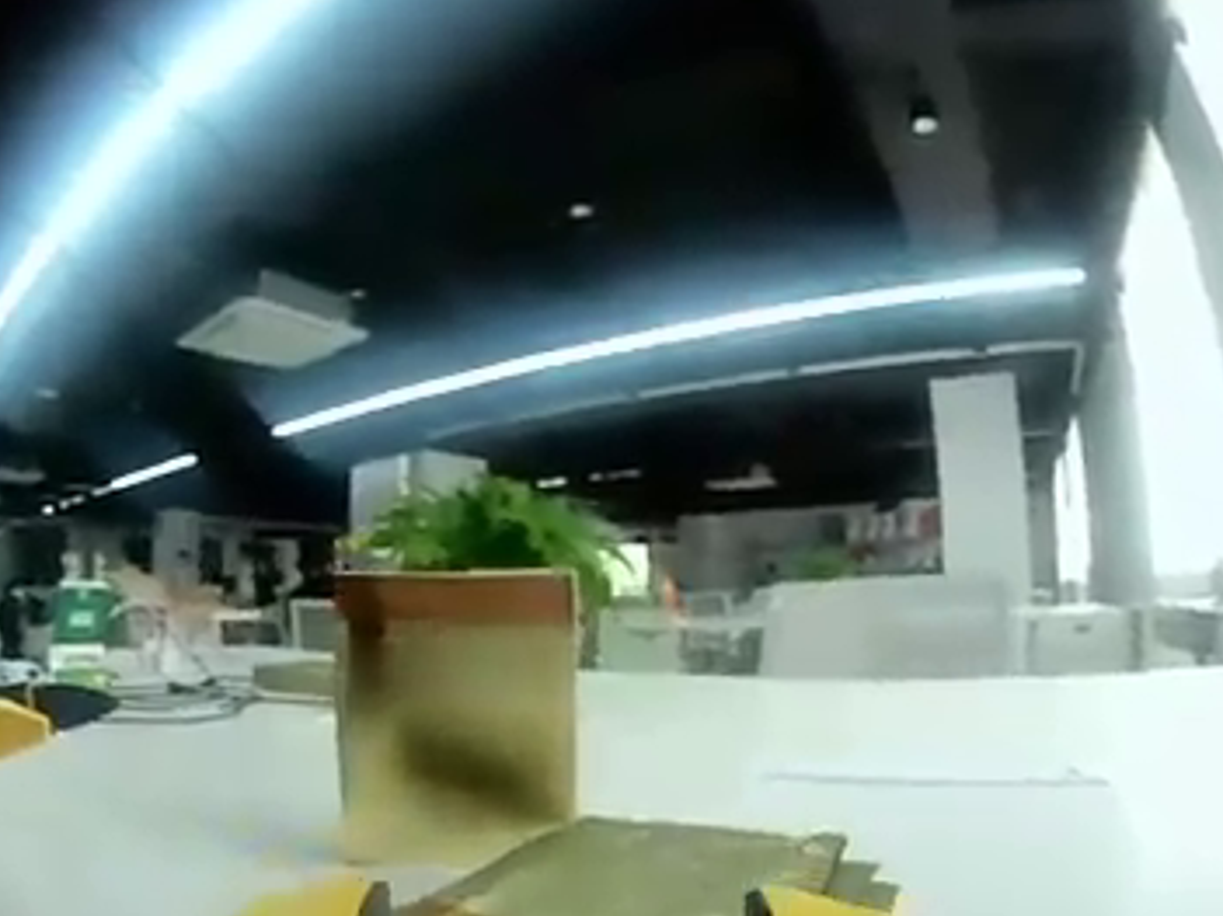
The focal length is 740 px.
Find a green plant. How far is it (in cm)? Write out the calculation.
Pixel: (496, 520)
Endpoints: (388, 509), (609, 556)
Span in the image = √((609 - 388)² + (556 - 509)²) = 226 px
Actual span ≈ 31.6 cm
Distance = focal length · actual span / span in the image = 740 · 31.6 / 226 = 103.5 cm
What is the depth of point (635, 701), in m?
0.925
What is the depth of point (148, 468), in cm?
539.9
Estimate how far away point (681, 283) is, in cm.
389.4
